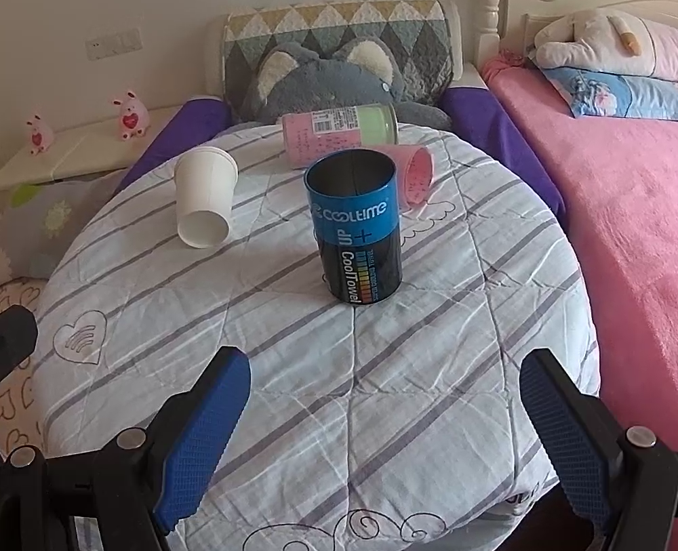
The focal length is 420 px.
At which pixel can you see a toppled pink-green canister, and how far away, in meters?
(340, 134), 0.464 meters

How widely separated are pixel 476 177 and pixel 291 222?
0.712 ft

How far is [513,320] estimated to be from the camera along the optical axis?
1.007ft

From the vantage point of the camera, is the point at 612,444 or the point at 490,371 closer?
the point at 612,444

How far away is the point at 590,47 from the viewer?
0.900 meters

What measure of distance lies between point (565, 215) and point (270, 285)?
1.905 feet

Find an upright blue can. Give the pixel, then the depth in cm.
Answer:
(356, 229), 28.4 cm

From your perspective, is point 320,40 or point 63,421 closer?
point 63,421

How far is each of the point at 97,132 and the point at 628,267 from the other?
5.577ft

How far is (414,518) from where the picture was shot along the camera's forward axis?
0.220 meters

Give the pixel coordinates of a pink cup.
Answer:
(414,178)

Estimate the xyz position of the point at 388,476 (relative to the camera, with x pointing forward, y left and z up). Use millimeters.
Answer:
(236, -27, -124)

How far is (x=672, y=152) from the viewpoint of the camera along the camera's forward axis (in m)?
0.744

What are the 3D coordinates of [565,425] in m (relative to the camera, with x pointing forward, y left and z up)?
(0.082, -0.051, -0.036)

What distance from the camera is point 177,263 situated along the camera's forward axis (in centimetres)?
39.9

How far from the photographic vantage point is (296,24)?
1052 mm

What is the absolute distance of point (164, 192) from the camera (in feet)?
1.641

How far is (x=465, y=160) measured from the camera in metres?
0.482

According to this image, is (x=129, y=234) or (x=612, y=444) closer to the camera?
(x=612, y=444)

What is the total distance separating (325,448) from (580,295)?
25.1cm

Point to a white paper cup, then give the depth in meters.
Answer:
(204, 198), 0.388 meters
